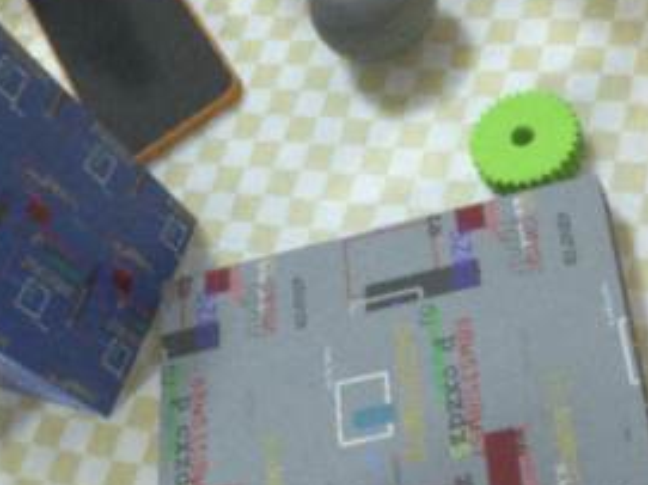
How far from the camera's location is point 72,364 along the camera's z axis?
469mm

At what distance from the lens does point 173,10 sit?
0.582m

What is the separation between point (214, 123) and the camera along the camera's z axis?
21.61 inches

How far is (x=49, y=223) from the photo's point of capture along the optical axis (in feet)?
1.460

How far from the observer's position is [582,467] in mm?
381
